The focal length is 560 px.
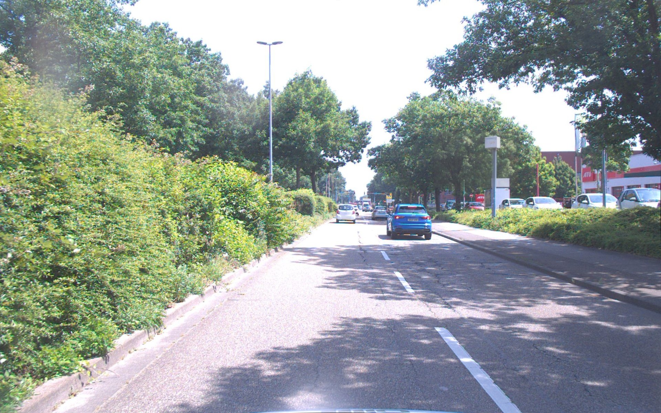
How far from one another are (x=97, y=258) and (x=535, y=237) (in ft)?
65.0

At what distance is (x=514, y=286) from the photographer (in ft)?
35.5

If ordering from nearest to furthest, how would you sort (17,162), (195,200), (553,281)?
1. (17,162)
2. (195,200)
3. (553,281)

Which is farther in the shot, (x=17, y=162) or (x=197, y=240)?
(x=197, y=240)

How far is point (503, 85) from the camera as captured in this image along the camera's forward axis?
21977mm

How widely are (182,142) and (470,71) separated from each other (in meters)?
28.6

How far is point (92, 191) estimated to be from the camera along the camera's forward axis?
17.7 feet

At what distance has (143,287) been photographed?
660 centimetres

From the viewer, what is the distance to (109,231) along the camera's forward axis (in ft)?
18.3

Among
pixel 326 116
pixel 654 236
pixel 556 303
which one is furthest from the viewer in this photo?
pixel 326 116

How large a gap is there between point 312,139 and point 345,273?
110 feet

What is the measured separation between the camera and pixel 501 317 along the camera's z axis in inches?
309

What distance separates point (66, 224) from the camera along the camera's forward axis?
4776 millimetres

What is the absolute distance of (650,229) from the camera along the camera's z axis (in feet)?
57.5

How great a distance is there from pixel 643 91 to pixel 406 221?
11.1m

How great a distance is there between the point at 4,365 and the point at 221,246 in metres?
8.00

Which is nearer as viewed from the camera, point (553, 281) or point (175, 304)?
point (175, 304)

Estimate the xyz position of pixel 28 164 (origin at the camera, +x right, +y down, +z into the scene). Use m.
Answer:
(-2.59, -0.31, 4.68)

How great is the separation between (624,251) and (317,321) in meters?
11.6

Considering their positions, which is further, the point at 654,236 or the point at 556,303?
the point at 654,236

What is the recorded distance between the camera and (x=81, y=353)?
15.6ft

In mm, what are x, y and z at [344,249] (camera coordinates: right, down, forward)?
(311, 1535, 19248)

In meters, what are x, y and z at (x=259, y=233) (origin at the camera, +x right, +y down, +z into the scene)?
(-2.16, 0.82, 15.69)
